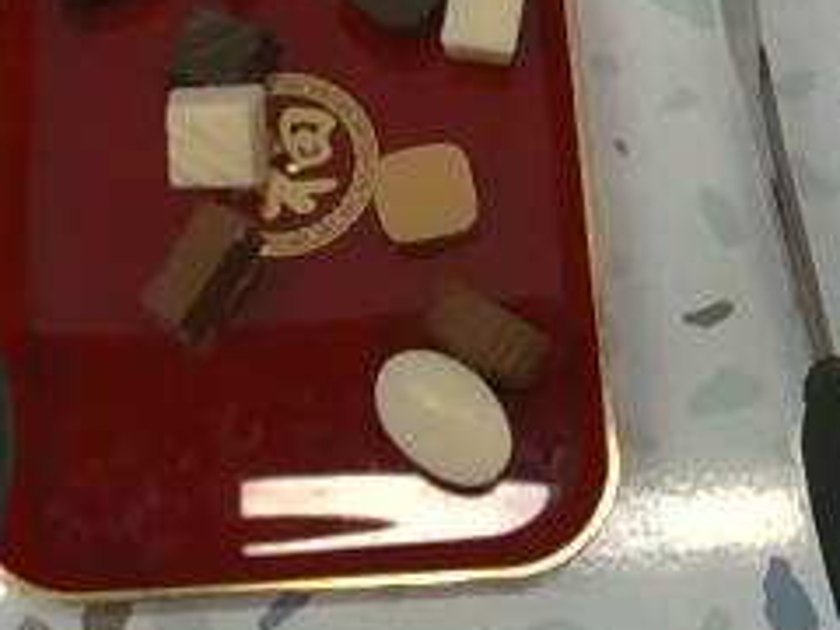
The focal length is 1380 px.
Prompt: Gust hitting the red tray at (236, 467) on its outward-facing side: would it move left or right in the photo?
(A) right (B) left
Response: (A) right

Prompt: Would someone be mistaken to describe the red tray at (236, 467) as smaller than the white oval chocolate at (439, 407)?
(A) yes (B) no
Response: (A) yes

